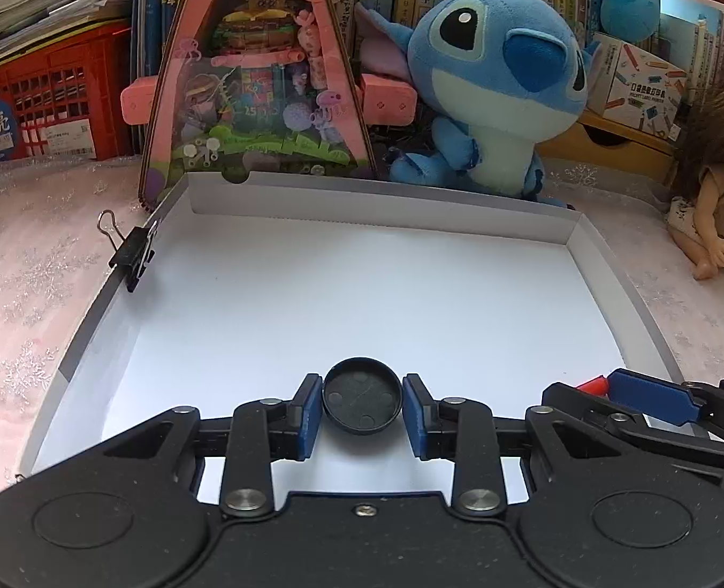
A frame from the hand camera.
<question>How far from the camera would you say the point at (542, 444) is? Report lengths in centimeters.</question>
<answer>7.8 cm</answer>
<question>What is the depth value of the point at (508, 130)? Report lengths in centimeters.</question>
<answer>25.8 cm</answer>
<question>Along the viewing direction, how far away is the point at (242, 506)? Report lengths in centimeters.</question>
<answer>5.8 cm</answer>
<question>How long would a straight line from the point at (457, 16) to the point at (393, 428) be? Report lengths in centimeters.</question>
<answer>26.0 cm</answer>
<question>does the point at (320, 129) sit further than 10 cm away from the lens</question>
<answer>yep</answer>
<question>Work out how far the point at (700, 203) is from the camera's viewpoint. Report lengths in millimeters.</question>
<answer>317 mm</answer>
